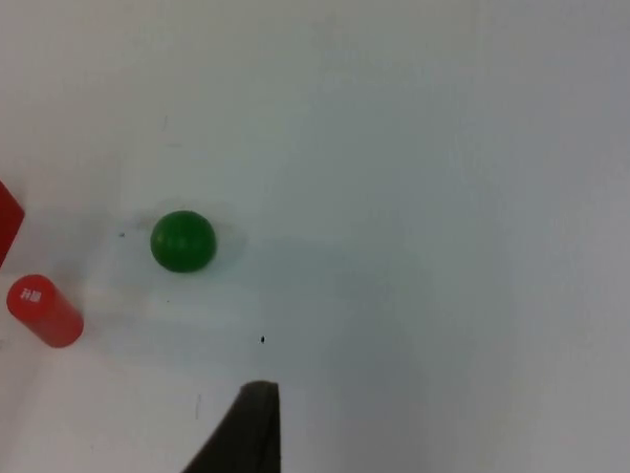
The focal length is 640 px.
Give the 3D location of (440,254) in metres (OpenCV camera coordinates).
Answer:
(0.094, 0.013, 0.478)

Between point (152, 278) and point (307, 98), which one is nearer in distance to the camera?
point (152, 278)

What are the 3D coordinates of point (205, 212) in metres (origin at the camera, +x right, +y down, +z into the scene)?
(-0.083, -0.018, 0.488)

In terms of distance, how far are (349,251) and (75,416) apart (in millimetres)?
219

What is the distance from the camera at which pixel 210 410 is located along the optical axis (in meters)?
0.418

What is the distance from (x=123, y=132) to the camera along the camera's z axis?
52.0 centimetres

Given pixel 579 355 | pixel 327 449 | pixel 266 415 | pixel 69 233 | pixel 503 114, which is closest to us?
pixel 266 415

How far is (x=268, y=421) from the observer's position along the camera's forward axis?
98 millimetres

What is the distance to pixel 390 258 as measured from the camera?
18.68 inches

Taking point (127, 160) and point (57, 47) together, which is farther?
point (57, 47)

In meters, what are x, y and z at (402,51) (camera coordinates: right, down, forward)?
(0.076, -0.162, 0.570)

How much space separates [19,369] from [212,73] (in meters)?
0.283

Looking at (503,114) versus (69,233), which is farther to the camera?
(503,114)

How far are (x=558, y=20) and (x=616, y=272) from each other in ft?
0.824

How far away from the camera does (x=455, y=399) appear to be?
0.427 m

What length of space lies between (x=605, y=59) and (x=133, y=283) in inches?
17.47

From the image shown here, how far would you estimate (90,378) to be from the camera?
1.396 feet

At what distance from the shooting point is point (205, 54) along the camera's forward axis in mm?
562

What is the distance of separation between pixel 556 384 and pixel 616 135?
224mm

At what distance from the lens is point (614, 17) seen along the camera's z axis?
0.597 m

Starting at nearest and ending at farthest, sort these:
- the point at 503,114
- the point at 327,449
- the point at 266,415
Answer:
1. the point at 266,415
2. the point at 327,449
3. the point at 503,114

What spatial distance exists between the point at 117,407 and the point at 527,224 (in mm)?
324

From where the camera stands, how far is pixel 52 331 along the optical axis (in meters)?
0.407
